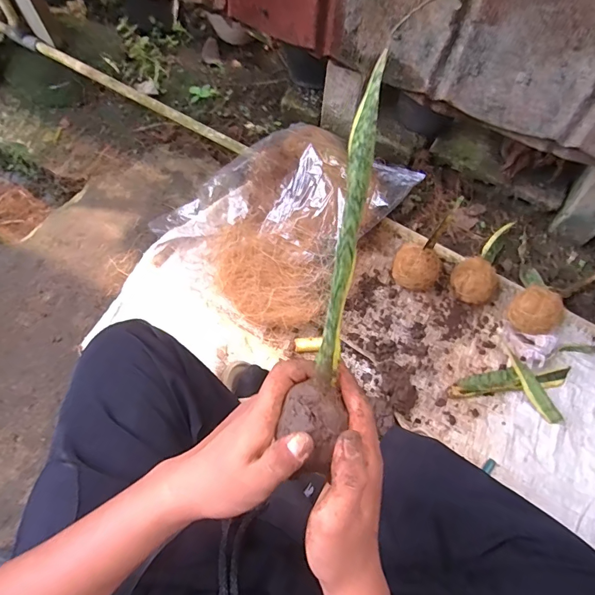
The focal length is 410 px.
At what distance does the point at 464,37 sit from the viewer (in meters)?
0.563

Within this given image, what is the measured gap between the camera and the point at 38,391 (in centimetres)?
72.2

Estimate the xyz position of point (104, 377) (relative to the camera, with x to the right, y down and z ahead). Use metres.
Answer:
(-0.224, 0.093, 0.477)

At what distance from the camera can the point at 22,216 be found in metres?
1.050

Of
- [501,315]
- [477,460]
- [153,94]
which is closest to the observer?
[477,460]

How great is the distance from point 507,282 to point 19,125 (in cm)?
115.0

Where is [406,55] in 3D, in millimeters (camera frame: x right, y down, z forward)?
(161, -357, 605)

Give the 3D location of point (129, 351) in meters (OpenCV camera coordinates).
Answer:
(-0.200, 0.065, 0.488)

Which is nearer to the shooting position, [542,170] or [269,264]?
[269,264]

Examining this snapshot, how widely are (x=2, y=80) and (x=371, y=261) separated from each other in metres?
1.016

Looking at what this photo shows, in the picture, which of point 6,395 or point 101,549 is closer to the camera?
point 101,549

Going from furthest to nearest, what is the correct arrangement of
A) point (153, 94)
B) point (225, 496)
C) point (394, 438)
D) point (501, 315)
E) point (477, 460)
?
1. point (153, 94)
2. point (501, 315)
3. point (477, 460)
4. point (394, 438)
5. point (225, 496)

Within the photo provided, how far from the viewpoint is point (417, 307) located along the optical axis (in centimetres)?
80.0

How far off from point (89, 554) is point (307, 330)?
508 mm

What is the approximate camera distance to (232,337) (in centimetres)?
76.8

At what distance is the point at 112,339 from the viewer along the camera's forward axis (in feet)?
1.634

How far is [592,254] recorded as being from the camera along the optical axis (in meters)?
0.830

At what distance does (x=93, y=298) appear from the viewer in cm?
79.3

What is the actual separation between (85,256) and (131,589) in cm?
62.9

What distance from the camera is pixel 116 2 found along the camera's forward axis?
1117 mm

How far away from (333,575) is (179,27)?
1.252m

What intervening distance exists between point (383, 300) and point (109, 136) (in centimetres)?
72.3

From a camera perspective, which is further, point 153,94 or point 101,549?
point 153,94
